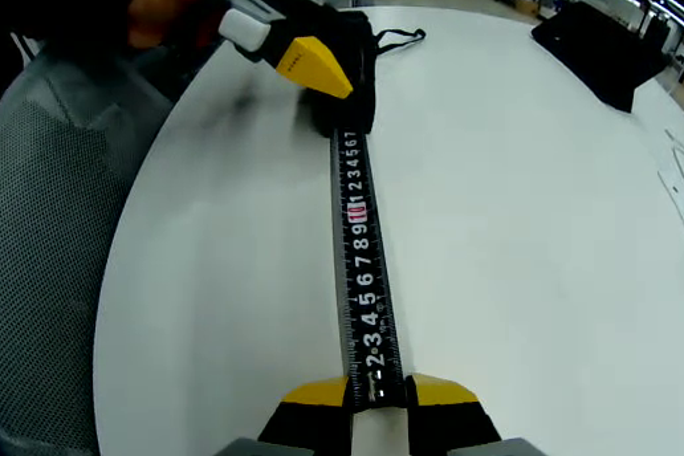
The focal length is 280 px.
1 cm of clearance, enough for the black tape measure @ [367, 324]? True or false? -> False
